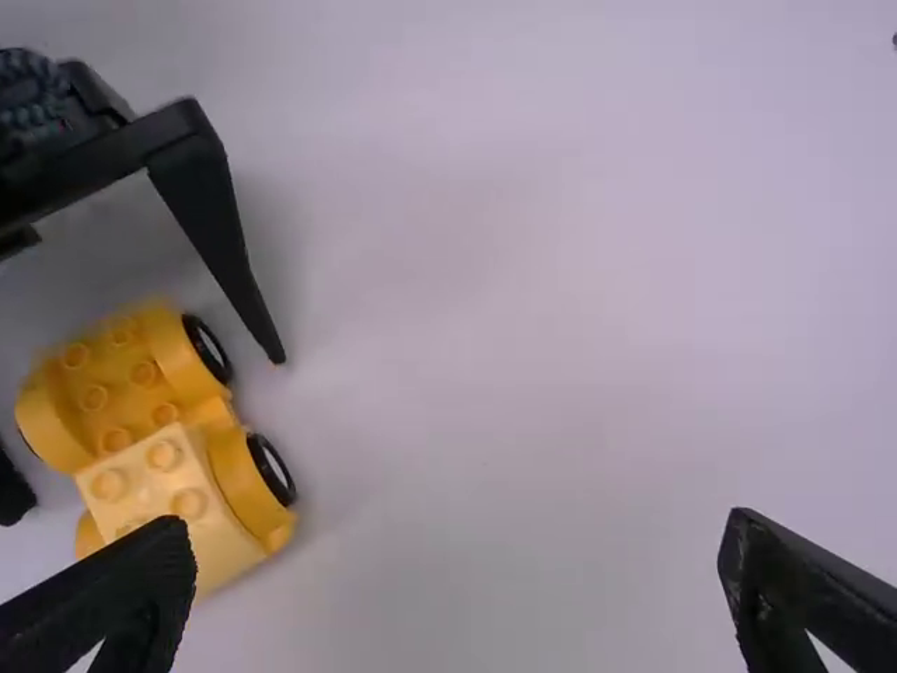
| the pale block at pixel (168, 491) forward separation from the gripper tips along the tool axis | 0.05 meters |
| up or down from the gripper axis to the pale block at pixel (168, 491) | down |
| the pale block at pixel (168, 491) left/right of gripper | left |
